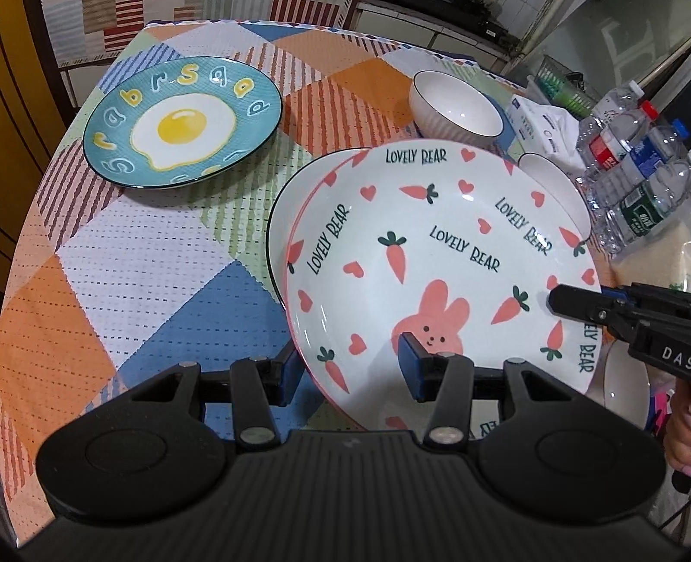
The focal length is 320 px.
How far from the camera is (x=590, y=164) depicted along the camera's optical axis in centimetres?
41.5

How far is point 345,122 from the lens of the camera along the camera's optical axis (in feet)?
1.106

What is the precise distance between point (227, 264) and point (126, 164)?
14.4 centimetres

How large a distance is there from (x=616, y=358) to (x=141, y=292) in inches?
16.62

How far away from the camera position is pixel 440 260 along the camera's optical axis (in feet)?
0.625

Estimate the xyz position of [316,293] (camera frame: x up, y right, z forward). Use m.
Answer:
(-0.013, -0.016, 0.159)

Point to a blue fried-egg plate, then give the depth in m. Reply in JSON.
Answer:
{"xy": [182, 126], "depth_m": 0.268}

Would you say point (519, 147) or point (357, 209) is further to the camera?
point (519, 147)

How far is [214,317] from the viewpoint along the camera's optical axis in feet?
0.700

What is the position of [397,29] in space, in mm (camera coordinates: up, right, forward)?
(961, 193, 1037)

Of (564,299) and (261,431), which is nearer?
(261,431)

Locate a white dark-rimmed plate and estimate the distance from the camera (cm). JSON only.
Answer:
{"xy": [277, 225], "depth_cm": 22.2}

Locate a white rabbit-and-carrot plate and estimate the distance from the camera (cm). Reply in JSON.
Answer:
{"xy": [432, 242], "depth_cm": 19.4}

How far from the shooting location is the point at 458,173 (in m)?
0.202

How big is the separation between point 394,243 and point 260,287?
0.349ft

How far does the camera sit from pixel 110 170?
0.701 feet

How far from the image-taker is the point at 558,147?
0.370 meters

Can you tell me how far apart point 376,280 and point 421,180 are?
7.4cm

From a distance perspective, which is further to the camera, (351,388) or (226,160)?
(226,160)

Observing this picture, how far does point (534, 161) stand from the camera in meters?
0.325
